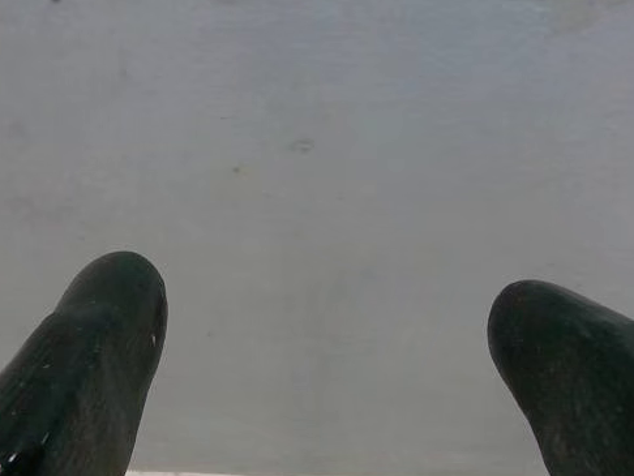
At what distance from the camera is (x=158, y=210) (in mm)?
603

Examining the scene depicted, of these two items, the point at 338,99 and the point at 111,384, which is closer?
the point at 111,384

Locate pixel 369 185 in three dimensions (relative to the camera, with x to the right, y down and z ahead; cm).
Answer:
(5.6, -5.5, 57.7)

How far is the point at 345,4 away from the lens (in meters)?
0.485

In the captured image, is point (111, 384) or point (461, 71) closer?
point (111, 384)

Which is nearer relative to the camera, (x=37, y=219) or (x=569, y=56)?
(x=569, y=56)

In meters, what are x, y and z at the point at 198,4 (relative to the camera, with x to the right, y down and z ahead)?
(-0.108, -0.212, 0.488)

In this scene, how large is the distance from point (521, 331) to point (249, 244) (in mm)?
543

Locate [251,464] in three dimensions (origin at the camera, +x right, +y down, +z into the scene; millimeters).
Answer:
(-108, 372, 844)

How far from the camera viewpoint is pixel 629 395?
66 millimetres

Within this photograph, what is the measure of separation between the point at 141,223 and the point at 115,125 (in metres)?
0.118

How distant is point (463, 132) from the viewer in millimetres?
543

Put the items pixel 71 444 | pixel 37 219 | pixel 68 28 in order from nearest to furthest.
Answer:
1. pixel 71 444
2. pixel 68 28
3. pixel 37 219

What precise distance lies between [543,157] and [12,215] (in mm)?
602

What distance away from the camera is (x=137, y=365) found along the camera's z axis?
0.269 ft

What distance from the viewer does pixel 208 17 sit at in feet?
1.619

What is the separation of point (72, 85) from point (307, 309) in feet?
1.206

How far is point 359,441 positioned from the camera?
31.62 inches

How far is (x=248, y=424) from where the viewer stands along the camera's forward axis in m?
0.790

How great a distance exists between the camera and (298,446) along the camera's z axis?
0.815 metres

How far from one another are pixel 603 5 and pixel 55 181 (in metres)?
0.576

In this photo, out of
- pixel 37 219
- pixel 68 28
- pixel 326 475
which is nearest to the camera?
pixel 68 28
